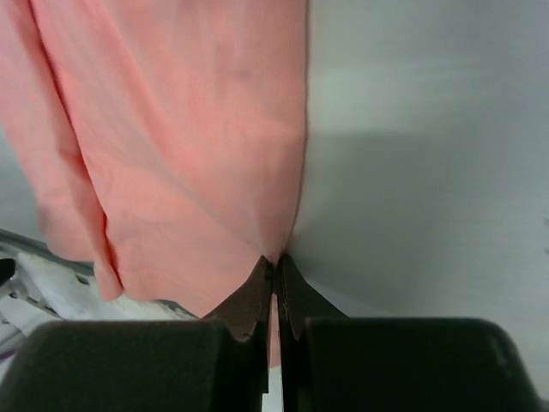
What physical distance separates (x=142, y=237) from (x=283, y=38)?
14.8 cm

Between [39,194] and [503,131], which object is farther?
[39,194]

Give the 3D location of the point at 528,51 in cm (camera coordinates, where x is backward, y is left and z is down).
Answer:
(-6.6, -5.1, -3.2)

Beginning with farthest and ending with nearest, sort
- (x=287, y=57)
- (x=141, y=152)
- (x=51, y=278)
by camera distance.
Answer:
1. (x=51, y=278)
2. (x=141, y=152)
3. (x=287, y=57)

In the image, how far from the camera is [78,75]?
173 mm

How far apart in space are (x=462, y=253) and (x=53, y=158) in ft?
0.775

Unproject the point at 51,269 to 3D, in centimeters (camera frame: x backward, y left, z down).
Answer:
(-32.9, 22.2, 5.9)

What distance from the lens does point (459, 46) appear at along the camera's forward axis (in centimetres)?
7.2

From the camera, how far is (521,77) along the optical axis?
6.9 centimetres

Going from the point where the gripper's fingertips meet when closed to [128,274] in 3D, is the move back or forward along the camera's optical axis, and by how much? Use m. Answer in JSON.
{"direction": "forward", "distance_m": 0.085}

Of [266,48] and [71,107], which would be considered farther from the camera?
[71,107]

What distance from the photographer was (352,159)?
100 millimetres

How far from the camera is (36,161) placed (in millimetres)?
232

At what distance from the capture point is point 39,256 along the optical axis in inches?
12.79

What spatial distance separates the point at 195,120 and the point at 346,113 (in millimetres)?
67

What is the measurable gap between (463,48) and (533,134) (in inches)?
0.97

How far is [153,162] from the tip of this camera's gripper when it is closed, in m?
0.076

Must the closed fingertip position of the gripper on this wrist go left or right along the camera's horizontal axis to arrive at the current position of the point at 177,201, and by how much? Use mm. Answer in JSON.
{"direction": "left", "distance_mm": 47}

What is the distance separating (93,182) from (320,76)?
0.174 metres

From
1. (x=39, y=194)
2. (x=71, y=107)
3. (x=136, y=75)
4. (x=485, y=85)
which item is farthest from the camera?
(x=39, y=194)

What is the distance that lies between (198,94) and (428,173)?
8.7 cm

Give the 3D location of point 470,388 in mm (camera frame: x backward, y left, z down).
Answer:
(-29, -17, 16)

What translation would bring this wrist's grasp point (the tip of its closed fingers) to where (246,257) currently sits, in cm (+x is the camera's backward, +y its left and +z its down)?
(-0.8, 1.2, -0.1)

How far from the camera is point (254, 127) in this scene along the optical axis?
118 mm

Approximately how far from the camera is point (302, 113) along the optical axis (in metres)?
0.104

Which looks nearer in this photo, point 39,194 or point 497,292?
point 497,292

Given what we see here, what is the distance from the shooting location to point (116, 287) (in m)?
0.247
